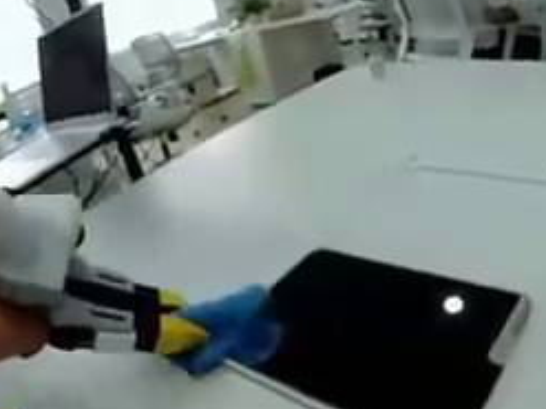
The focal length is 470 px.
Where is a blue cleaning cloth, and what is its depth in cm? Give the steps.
Location: (244, 334)
Edges: (211, 301), (231, 359)
Size in pixels = √((231 − 211)² + (359 − 301)²) = 61 px
Real size ≈ 5.1 cm
Depth = focal length × real size ÷ size in pixels = 470 × 5.1 ÷ 61 = 39.3 cm
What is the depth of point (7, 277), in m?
0.278
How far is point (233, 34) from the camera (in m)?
4.046
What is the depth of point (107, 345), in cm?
32.2
